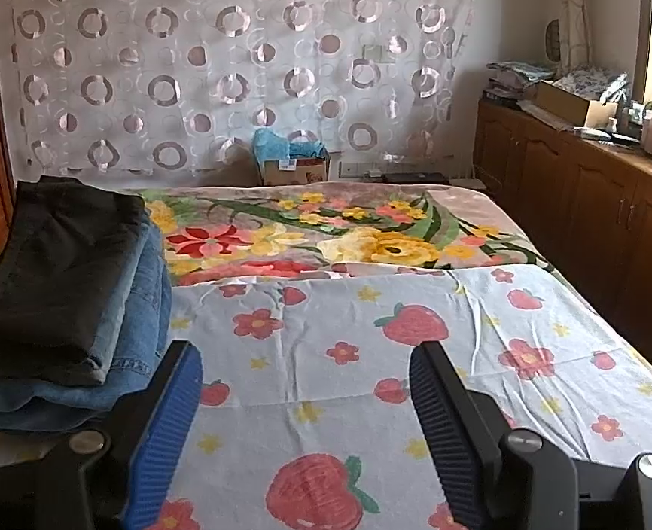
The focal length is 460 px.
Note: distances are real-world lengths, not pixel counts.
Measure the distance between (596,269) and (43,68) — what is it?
99.61 inches

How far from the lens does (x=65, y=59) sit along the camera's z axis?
1721mm

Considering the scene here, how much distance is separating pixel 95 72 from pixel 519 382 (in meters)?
2.091

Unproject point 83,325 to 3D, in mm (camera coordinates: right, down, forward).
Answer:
(-168, 45, 291)

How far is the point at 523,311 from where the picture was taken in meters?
0.547

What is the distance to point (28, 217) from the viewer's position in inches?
14.67

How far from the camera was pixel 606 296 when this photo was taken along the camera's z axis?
60.06 inches

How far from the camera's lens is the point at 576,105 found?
1.635 metres

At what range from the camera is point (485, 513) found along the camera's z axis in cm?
6.7

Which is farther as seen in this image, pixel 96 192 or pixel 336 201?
pixel 336 201

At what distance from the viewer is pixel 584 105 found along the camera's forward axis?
1597 millimetres

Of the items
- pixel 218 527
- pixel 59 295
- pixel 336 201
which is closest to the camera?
pixel 218 527

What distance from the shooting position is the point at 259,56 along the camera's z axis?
1942mm

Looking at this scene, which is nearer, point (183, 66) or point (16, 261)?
point (16, 261)

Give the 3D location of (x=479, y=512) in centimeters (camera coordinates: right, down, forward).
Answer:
(2.6, 4.2, 6.8)

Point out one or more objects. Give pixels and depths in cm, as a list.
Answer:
- strawberry sheet [349,411]: 40.2 cm
- flowered blanket [349,230]: 134.9 cm

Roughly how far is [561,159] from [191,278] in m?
1.523

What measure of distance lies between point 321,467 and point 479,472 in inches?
11.91
